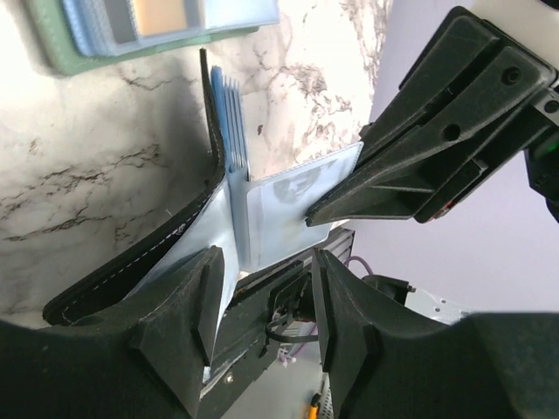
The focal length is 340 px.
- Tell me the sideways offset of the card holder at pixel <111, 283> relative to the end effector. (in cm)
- 5.2 cm to the left.
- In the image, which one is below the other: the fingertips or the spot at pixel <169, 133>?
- The fingertips.
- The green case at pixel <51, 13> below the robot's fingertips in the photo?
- No.
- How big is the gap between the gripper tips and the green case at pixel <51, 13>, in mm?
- 120 mm.
